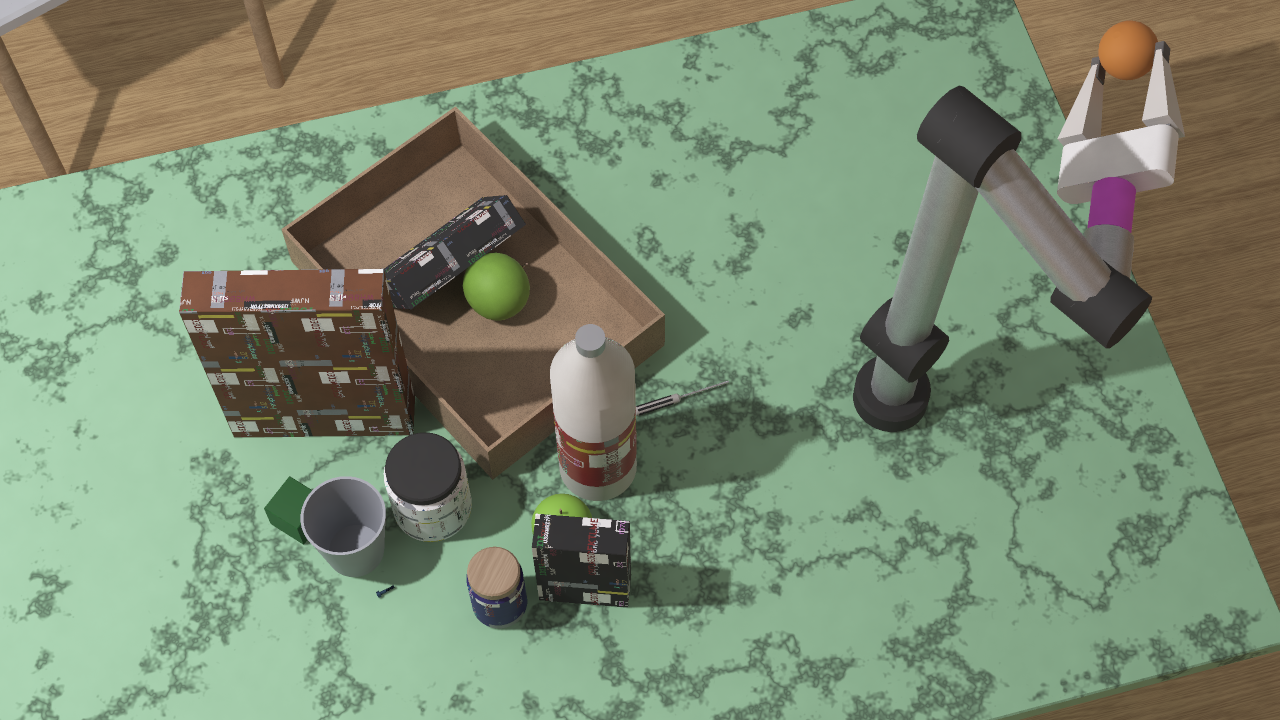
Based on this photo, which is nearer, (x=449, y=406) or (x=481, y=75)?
(x=449, y=406)

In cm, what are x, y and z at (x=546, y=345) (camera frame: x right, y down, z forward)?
(-10.9, -1.7, 234.9)

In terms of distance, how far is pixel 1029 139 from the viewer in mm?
2479

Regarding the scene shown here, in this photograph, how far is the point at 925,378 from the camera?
2.290 metres

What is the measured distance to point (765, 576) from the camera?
7.279 ft

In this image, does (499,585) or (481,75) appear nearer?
(499,585)

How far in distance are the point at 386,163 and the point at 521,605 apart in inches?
22.57

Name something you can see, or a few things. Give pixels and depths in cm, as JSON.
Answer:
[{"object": "box", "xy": [582, 560], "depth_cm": 208.9}]

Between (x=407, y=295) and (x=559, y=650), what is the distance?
44.1 cm

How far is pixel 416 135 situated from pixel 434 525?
0.495 metres

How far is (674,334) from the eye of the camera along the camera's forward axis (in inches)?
92.82

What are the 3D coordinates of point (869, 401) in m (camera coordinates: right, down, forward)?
(0.260, 0.047, 2.277)

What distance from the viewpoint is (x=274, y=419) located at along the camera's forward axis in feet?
7.408

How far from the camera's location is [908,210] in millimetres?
2433

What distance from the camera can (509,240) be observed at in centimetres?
241.4

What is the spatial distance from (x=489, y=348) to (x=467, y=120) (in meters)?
0.282

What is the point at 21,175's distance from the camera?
319.1 cm

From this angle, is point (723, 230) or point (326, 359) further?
point (723, 230)
